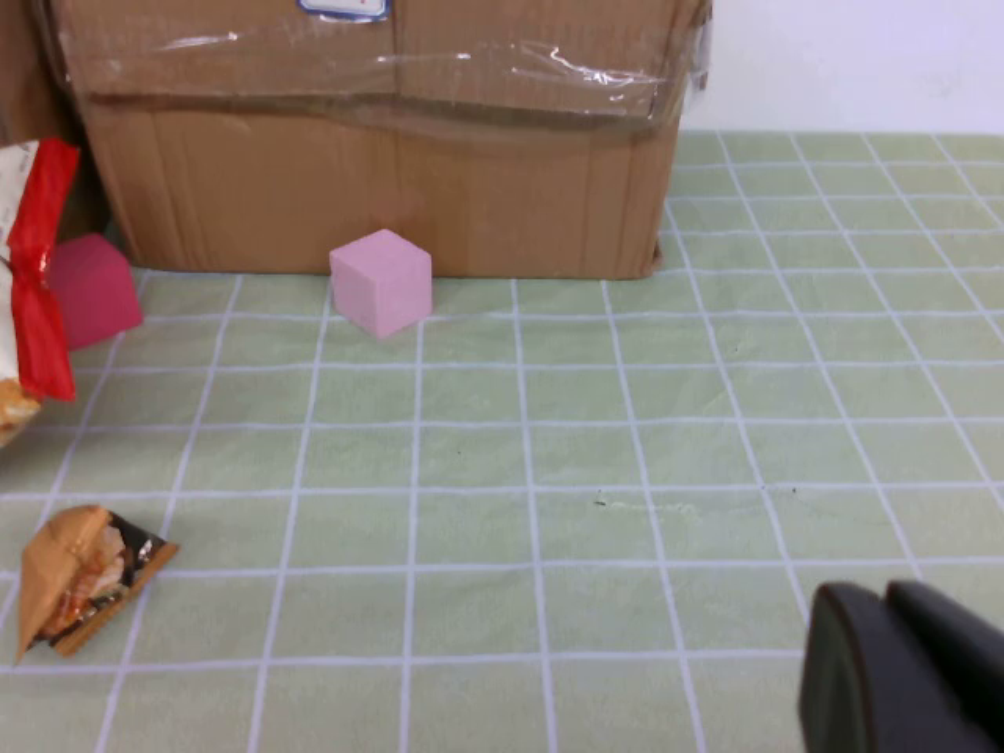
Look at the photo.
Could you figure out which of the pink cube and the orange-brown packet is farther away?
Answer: pink cube
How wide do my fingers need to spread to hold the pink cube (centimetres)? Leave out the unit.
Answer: 4.9
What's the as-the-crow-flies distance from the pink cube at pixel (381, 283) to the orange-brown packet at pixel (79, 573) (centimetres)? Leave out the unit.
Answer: 16.8
